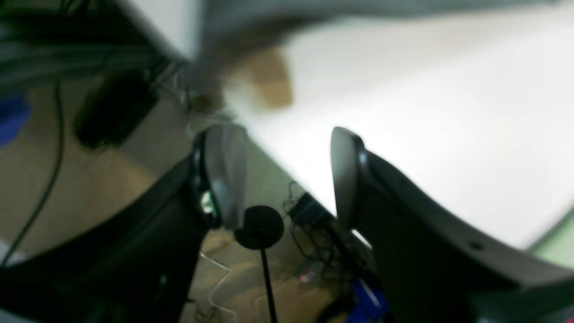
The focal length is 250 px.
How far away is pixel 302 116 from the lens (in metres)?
0.138

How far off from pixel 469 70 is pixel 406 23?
0.167ft

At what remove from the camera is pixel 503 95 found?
0.152 meters

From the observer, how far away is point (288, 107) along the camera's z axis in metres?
0.134

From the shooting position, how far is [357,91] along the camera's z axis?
0.448ft

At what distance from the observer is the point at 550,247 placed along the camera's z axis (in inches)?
8.96

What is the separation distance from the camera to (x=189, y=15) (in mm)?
111

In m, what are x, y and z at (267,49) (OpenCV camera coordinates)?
(-0.010, -0.055, 0.121)

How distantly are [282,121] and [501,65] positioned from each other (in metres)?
0.135

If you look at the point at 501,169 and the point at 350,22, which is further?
the point at 501,169

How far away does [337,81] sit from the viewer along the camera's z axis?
0.133 metres

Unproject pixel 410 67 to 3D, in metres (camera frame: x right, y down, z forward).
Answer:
(0.068, -0.052, 0.136)

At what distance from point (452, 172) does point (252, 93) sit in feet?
0.480

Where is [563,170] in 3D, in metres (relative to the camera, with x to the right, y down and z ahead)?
(0.216, 0.007, 0.188)

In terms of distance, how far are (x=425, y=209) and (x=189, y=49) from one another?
11.8cm

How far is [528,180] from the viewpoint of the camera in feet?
0.612

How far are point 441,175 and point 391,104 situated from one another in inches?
2.69

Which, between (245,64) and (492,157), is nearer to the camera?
(245,64)

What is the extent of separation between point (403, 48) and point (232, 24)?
0.293ft

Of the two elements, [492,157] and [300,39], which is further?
[492,157]

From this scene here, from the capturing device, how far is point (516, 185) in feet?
0.611
